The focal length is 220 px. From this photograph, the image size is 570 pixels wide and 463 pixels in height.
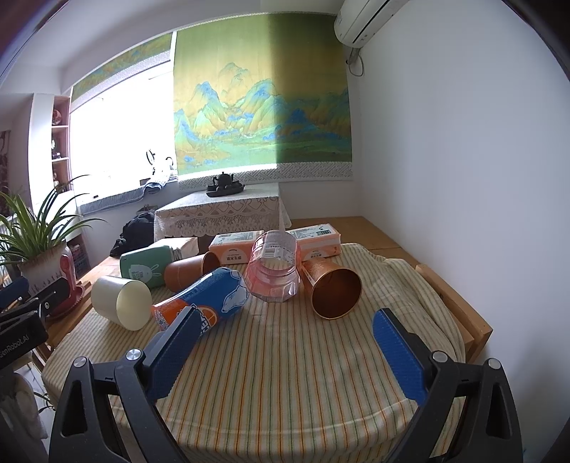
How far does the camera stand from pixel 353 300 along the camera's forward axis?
0.29m

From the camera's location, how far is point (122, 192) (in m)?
1.65

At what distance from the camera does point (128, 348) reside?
222 mm

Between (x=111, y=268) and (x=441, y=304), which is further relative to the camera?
(x=111, y=268)

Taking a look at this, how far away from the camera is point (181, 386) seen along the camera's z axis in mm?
183

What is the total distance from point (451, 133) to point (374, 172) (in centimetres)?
85.8

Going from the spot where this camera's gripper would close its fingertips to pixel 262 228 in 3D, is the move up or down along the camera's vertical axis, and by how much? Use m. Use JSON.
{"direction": "up", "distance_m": 0.130}

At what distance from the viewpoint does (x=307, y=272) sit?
12.28 inches

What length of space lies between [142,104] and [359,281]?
281.9 centimetres

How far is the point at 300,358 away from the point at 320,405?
66 mm

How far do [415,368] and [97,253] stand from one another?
287.8cm

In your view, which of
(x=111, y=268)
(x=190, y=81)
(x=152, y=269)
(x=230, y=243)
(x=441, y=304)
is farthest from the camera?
(x=190, y=81)

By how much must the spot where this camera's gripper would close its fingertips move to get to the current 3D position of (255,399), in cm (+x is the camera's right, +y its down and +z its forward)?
(-3.1, 11.3, 4.7)

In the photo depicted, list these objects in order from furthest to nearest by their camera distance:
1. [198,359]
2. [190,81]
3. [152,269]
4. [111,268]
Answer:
1. [190,81]
2. [111,268]
3. [152,269]
4. [198,359]

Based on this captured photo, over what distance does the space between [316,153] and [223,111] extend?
841 mm

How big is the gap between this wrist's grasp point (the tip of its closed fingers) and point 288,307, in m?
0.19

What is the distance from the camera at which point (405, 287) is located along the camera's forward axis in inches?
13.85

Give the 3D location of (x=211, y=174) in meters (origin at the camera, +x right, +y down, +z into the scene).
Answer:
(-0.619, -0.597, 1.681)

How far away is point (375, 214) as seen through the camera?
1.57m

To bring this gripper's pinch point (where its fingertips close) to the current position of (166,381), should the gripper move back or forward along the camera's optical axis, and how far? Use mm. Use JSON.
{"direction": "back", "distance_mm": 65}

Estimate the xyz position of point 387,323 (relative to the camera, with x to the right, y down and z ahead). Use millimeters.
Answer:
(47, 36, 90)

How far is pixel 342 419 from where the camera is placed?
0.486ft

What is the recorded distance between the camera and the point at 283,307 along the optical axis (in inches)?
12.37

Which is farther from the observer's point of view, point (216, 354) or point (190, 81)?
point (190, 81)

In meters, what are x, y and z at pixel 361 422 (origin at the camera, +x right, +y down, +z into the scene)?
(0.068, 0.157, 0.141)

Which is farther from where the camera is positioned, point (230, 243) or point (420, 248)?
point (420, 248)

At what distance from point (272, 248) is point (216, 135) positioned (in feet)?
5.34
